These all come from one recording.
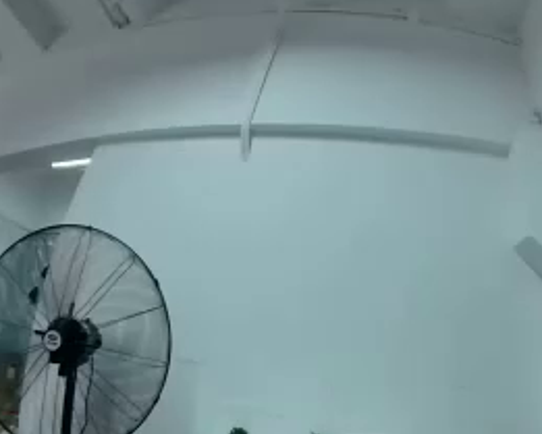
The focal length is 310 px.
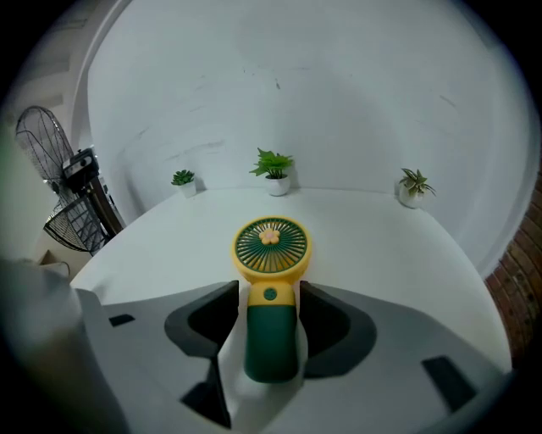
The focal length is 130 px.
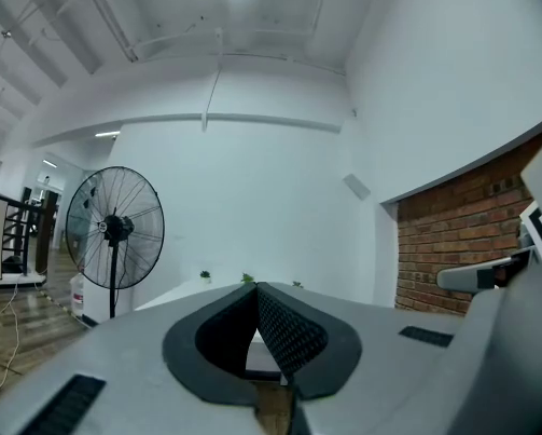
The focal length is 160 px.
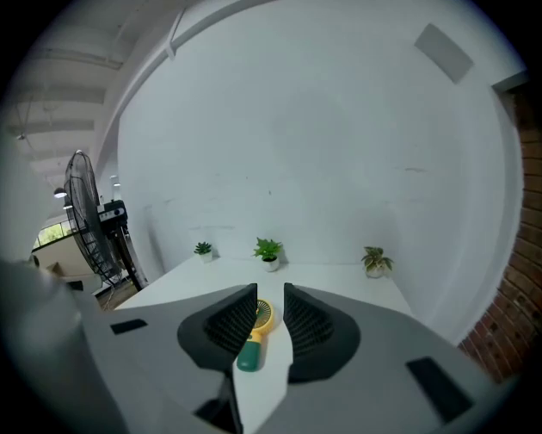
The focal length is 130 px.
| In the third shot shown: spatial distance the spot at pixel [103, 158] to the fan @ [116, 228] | 114 centimetres |
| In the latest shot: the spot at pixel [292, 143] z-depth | 35 centimetres |
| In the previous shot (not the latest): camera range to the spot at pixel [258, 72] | 129 centimetres |
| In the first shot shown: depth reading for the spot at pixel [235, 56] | 182 centimetres |
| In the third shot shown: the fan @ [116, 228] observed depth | 72 centimetres |
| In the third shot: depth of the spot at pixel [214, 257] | 106 centimetres |
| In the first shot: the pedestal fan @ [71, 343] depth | 95 centimetres |
